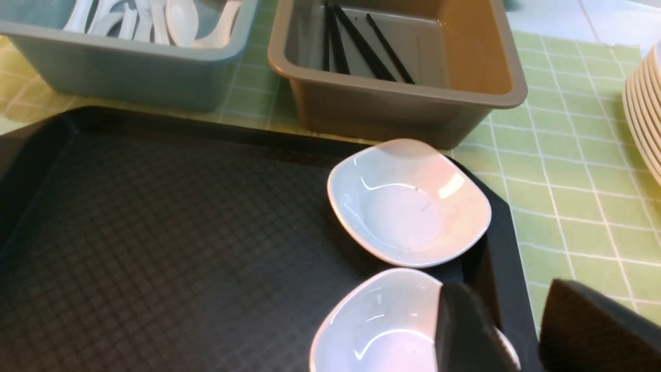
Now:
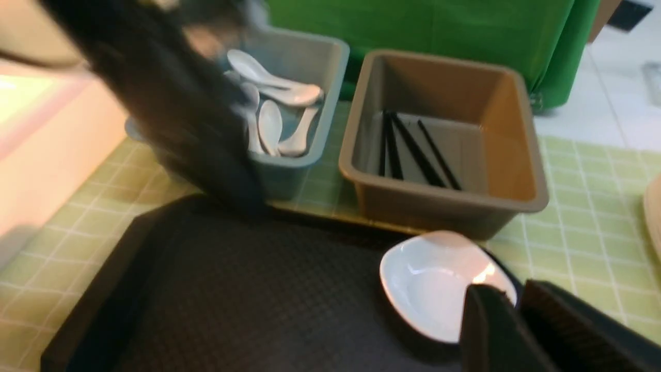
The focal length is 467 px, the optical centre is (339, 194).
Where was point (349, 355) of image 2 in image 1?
[294, 292]
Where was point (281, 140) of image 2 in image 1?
[197, 38]
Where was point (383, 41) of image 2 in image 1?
out of view
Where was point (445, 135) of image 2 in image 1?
[399, 30]
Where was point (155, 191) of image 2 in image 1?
[30, 104]
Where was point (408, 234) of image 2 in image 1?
[359, 146]
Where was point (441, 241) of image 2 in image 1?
[400, 151]
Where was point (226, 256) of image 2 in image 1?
[130, 182]
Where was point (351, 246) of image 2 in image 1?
[292, 163]
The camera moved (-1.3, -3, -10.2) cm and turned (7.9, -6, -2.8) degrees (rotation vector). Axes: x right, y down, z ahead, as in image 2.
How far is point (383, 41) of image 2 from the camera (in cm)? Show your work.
Match in image 1: out of view, so can't triangulate
Estimated depth: about 73.8 cm
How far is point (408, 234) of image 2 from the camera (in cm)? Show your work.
Match in image 1: (359, 146)
Lens distortion: small
Without the rotation = (359, 146) rotated by (-7.9, 6, 2.8) degrees = (409, 213)
Disparity in y = 213 - 234 = -21 px
Pixels from centre = 213 - 194 = 19 px
Depth = (focal length * move down - pixels from centre * move ahead) / disparity = (467 * (-3) - 19 * (-10.2)) / (-21) = (-1401 - (-193.8)) / (-21) = -1207.2 / (-21) = 57.5 cm
